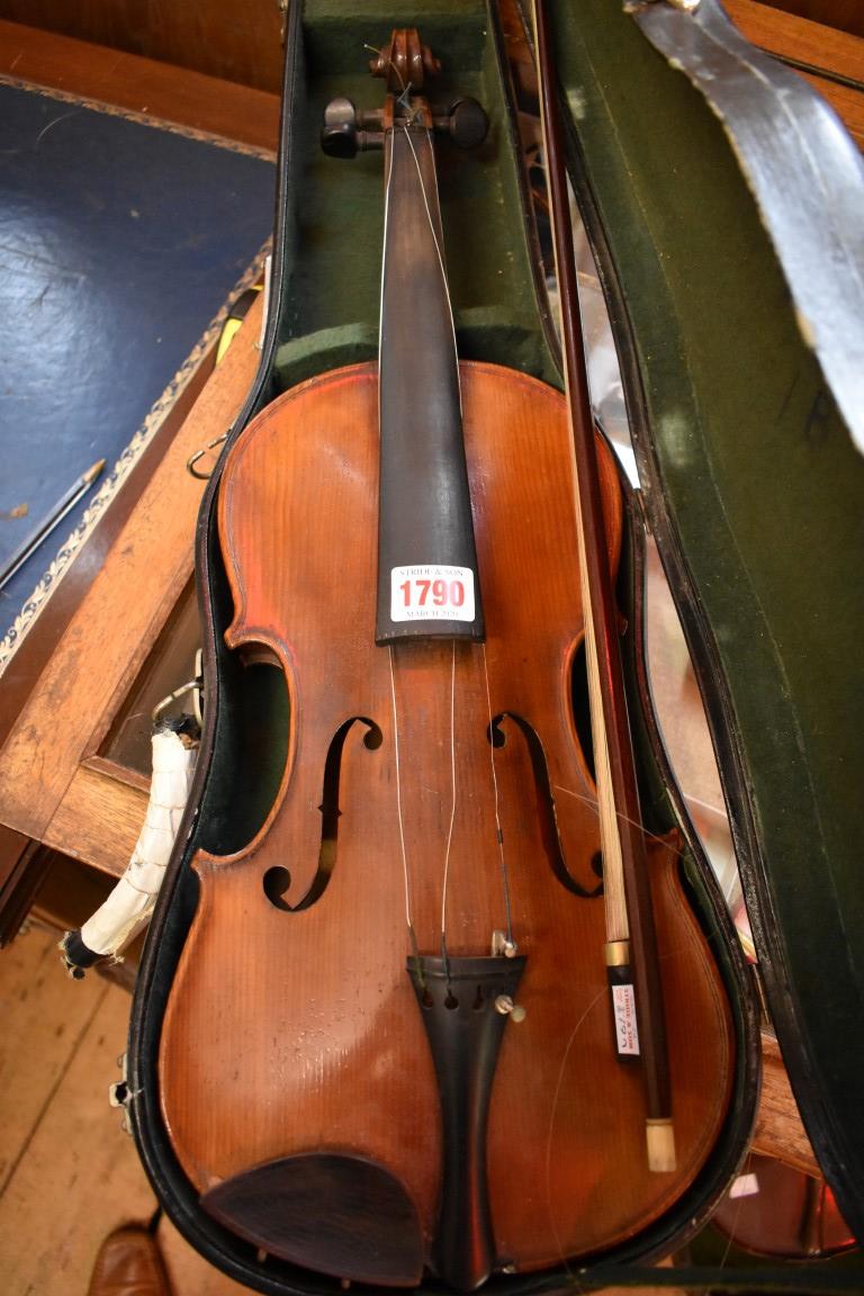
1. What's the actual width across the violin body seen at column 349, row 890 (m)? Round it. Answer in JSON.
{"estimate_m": 0.18}
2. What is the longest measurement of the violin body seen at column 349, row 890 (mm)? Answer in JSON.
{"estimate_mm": 340}
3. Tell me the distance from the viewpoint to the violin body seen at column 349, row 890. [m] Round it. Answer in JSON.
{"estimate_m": 0.36}
